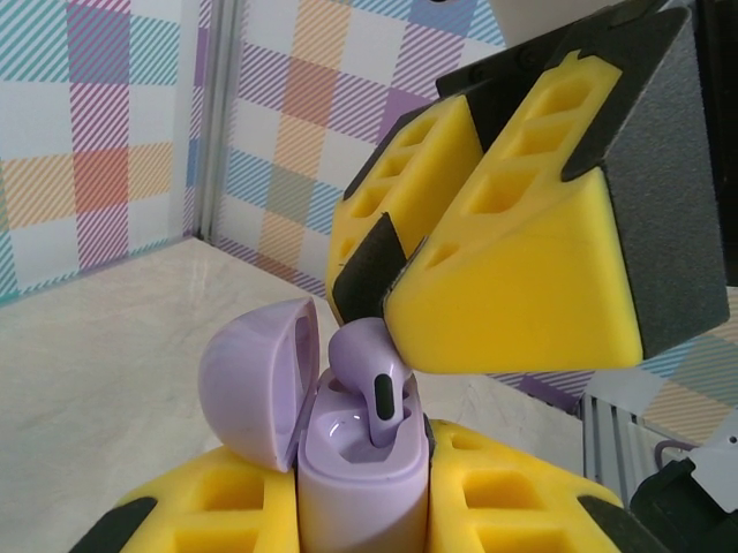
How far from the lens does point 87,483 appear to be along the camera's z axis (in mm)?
386

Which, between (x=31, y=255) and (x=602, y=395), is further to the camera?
(x=602, y=395)

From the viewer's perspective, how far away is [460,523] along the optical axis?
2.38 inches

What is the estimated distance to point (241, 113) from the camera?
788mm

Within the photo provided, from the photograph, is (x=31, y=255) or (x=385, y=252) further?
(x=31, y=255)

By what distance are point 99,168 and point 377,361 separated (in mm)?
698

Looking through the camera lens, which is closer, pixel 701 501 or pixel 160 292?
pixel 701 501

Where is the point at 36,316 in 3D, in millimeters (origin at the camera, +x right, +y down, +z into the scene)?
(-399, 47, 548)

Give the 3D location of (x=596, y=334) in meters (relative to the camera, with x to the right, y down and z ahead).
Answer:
(0.037, 0.009, 0.071)

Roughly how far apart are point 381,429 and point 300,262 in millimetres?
779

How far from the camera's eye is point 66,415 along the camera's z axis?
43.9 centimetres

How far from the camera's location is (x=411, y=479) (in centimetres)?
6.6

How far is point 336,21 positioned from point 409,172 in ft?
2.218

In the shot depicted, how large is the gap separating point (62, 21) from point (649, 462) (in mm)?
914

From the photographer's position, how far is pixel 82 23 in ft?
1.777

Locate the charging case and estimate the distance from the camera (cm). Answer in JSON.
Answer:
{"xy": [358, 484], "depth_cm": 6.5}

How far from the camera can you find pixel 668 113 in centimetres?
6.9

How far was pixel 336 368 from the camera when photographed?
0.084 metres
